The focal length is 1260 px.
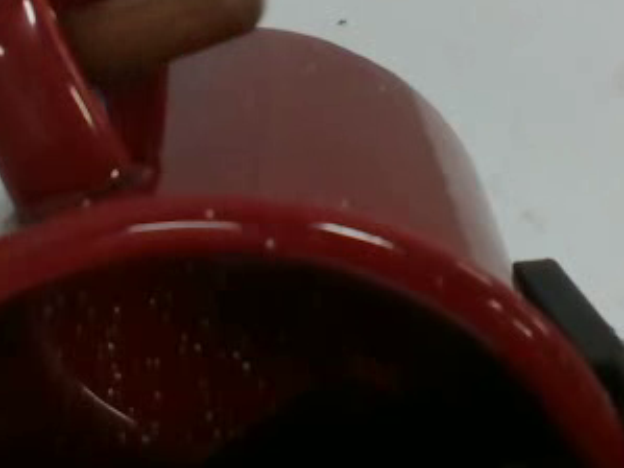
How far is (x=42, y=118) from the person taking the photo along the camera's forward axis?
12.8 centimetres

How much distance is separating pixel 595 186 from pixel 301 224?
1.283ft

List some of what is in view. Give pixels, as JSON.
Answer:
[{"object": "red mug", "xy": [270, 381]}]

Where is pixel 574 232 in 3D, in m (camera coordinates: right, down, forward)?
(0.101, 0.000, 0.485)

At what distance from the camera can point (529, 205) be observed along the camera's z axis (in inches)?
19.22

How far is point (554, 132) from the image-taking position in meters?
0.51

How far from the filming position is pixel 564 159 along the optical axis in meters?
0.50

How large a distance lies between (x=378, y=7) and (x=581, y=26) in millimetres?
87

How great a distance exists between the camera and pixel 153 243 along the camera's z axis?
0.12 meters

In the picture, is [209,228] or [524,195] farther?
[524,195]

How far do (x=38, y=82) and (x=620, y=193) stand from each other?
398 millimetres

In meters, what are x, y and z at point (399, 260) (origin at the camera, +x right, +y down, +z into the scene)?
(0.009, 0.003, 0.123)

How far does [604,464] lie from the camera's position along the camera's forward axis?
5.15 inches

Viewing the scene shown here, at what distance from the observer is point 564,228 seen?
48.5cm

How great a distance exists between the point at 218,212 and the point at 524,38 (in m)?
0.43

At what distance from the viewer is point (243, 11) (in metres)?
0.13
